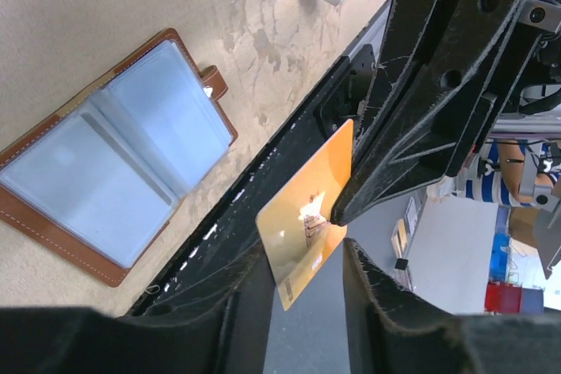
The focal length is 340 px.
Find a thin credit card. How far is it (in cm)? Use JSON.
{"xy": [300, 237], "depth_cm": 12.8}
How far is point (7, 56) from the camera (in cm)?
17.2
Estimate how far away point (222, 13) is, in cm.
29.1
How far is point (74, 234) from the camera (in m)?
0.20
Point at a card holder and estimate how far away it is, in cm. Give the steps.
Pixel: (92, 179)
Edges: (63, 106), (180, 201)
Size in pixels = sqrt((180 - 63)^2 + (201 - 106)^2) = 151 px
Real size ≈ 9.7 cm
Depth = focal length * real size / size in pixels = 340 * 9.7 / 151 = 21.8 cm
